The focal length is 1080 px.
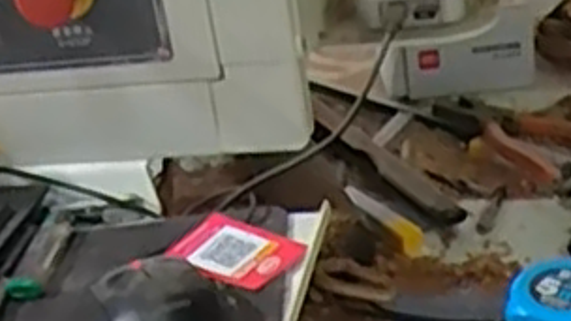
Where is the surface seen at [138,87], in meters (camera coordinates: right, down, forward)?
(-0.100, -0.050, 0.735)

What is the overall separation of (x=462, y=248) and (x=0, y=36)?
0.367 meters

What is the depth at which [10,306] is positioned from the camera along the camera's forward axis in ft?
2.170

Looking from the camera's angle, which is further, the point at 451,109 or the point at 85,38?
the point at 451,109

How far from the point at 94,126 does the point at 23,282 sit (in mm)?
138

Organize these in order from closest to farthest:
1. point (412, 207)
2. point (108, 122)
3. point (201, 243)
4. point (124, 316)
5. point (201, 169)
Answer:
point (124, 316)
point (201, 243)
point (108, 122)
point (412, 207)
point (201, 169)

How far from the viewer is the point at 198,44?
70.5 centimetres

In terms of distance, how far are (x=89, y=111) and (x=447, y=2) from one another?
0.850ft

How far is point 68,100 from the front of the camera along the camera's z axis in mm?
756

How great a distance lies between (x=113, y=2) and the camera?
706 mm

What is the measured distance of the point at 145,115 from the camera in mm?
747

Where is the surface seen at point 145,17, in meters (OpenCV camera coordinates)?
(-0.091, -0.093, 0.699)

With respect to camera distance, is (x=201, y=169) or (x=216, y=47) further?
(x=201, y=169)

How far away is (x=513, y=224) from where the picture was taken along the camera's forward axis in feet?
2.715

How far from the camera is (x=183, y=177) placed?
965mm

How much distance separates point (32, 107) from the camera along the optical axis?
0.774 m

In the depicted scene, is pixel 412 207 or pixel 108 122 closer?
pixel 108 122

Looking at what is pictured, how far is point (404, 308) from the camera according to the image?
72.6 centimetres

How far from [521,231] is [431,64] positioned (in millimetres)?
238

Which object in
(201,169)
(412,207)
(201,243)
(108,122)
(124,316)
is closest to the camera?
(124,316)

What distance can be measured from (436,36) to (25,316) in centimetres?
31.7

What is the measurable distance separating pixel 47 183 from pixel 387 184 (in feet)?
0.880

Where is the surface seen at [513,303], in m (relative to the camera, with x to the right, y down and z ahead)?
(0.144, 0.090, 0.685)
